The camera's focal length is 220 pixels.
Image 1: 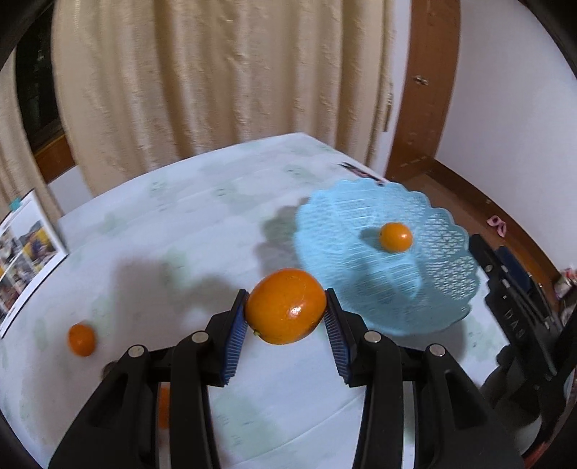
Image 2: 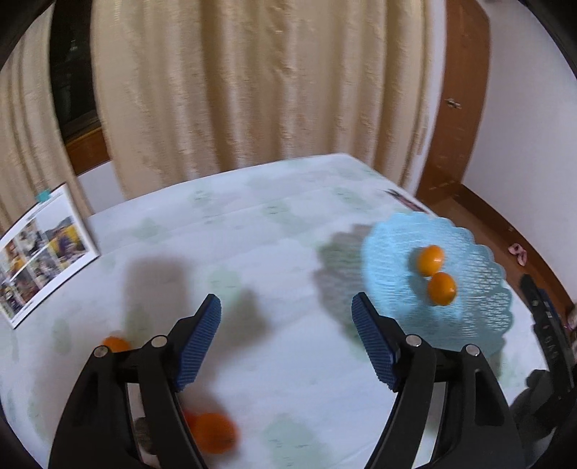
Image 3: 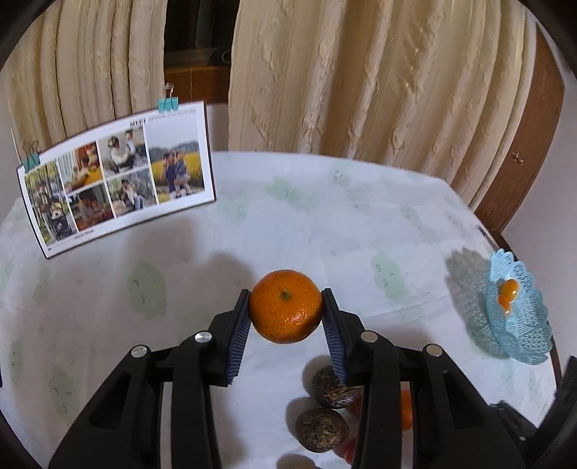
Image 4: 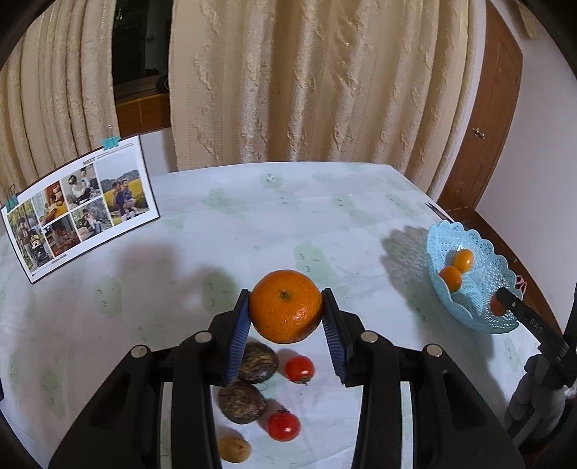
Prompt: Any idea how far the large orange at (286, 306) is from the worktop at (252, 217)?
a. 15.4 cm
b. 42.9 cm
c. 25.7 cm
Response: c.

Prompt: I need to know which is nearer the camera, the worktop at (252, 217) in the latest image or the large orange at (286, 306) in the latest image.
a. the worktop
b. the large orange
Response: b.

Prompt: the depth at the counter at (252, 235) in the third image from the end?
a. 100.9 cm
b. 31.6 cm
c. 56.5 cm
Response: b.

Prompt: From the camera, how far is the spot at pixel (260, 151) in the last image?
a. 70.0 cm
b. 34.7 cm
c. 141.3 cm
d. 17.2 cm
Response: a.

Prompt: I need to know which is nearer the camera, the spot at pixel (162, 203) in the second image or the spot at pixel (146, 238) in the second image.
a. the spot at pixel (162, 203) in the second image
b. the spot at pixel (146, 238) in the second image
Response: b.

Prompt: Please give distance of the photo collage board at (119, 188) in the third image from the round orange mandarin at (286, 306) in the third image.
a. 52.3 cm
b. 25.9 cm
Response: b.

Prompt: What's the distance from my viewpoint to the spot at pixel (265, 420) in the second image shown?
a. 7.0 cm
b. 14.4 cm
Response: b.

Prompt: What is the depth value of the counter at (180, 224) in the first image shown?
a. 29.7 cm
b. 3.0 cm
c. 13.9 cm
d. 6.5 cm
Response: a.

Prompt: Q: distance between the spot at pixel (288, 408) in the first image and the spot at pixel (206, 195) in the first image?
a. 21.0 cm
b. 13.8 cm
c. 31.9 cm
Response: c.

